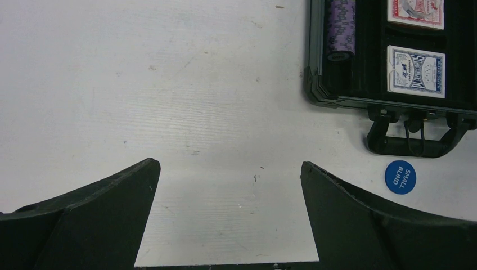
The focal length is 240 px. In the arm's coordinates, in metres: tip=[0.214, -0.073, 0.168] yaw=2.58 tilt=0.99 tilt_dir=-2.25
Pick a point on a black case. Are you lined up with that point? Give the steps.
Black case: at (345, 84)
Going straight down, the gripper lands at: (212, 163)
Offset right in the picture ≈ 0.174 m
Offset up in the picture ≈ 0.106 m
Picture right, in the arm's axes = (cos(yaw), sin(yaw)) = (cos(2.58), sin(2.58)) = (-0.846, 0.533)
Picture up, in the arm's axes = (-sin(yaw), cos(yaw)) = (-0.533, -0.846)
Move = offset right * picture right + offset up * picture up = 0.174 * (-0.846, 0.533) + 0.106 * (-0.533, -0.846) = (-0.204, 0.003) m
Target = tip + move = (0.214, -0.073) + (-0.204, 0.003) = (0.010, -0.070) m
Length of the move = sqrt((-0.204)^2 + 0.003^2) = 0.204 m
Lined up (within 0.02 m)? 0.204 >= 0.02, so no
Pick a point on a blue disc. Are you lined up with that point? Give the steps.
Blue disc: at (400, 174)
Going straight down, the gripper lands at: (212, 163)
Offset right in the picture ≈ 0.270 m
Offset up in the picture ≈ -0.016 m
Picture right, in the arm's axes = (cos(yaw), sin(yaw)) = (cos(2.58), sin(2.58)) = (-0.846, 0.533)
Picture up, in the arm's axes = (-sin(yaw), cos(yaw)) = (-0.533, -0.846)
Move = offset right * picture right + offset up * picture up = 0.270 * (-0.846, 0.533) + (-0.016) * (-0.533, -0.846) = (-0.220, 0.157) m
Target = tip + move = (0.214, -0.073) + (-0.220, 0.157) = (-0.006, 0.084) m
Length of the move = sqrt((-0.220)^2 + 0.157^2) = 0.270 m
Lined up (within 0.02 m)? 0.270 >= 0.02, so no
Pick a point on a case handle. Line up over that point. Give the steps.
Case handle: at (383, 144)
Going straight down, the gripper lands at: (212, 163)
Offset right in the picture ≈ 0.228 m
Offset up in the picture ≈ 0.026 m
Picture right, in the arm's axes = (cos(yaw), sin(yaw)) = (cos(2.58), sin(2.58)) = (-0.846, 0.533)
Picture up, in the arm's axes = (-sin(yaw), cos(yaw)) = (-0.533, -0.846)
Move = offset right * picture right + offset up * picture up = 0.228 * (-0.846, 0.533) + 0.026 * (-0.533, -0.846) = (-0.207, 0.100) m
Target = tip + move = (0.214, -0.073) + (-0.207, 0.100) = (0.007, 0.027) m
Length of the move = sqrt((-0.207)^2 + 0.100^2) = 0.230 m
Already lined up (within 0.02 m)? 0.230 >= 0.02, so no
